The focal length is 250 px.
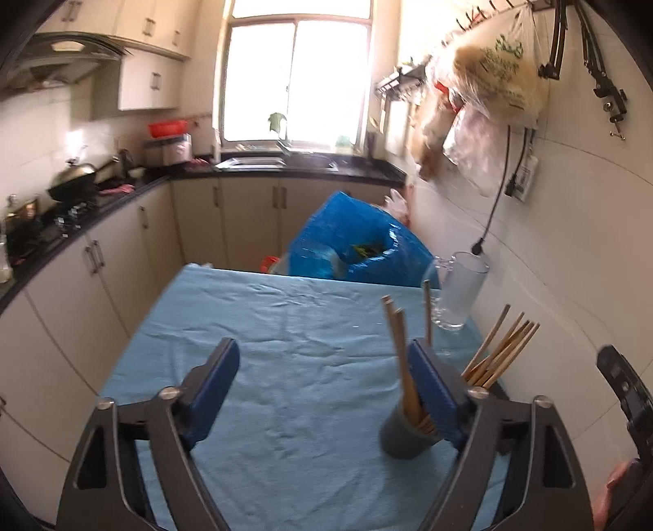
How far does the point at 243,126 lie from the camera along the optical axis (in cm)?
172.5

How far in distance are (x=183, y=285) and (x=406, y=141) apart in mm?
1362

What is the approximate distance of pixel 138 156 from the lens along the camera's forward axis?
4.498ft

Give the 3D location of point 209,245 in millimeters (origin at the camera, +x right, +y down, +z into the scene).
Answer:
(-776, -186, 1576)

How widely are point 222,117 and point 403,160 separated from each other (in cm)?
146.5

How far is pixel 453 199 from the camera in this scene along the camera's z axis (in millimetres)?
802

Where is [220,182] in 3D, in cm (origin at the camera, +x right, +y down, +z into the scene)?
(-62.0, -54.0, 133.6)

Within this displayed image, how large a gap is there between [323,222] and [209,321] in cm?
46.1

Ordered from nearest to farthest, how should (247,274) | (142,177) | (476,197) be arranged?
(247,274) < (476,197) < (142,177)

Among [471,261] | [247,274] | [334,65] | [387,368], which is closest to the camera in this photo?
[387,368]

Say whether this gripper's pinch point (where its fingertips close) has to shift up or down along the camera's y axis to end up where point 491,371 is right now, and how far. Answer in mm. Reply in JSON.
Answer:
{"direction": "down", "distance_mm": 73}

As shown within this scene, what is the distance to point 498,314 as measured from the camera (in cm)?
54.1

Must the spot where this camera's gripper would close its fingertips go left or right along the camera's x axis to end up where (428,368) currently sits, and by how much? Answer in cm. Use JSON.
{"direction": "right", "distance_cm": 4.5}

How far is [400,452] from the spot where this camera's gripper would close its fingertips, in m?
0.244

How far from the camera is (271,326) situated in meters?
0.450

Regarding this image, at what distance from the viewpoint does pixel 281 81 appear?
151.6 centimetres

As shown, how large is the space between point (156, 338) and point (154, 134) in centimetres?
176.7

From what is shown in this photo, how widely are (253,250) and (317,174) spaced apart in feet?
2.123

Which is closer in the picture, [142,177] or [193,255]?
[142,177]

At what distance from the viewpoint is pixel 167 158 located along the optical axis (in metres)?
1.188

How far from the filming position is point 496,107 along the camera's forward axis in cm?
35.4

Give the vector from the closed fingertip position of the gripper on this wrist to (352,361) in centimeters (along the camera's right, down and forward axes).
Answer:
(4.8, 11.3, 27.1)

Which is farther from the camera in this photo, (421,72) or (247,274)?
(421,72)

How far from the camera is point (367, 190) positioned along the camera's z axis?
138.3cm

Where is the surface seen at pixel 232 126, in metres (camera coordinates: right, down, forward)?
(-0.760, -1.205, 1.716)

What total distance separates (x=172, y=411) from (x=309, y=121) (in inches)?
80.65

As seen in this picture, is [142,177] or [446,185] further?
[142,177]
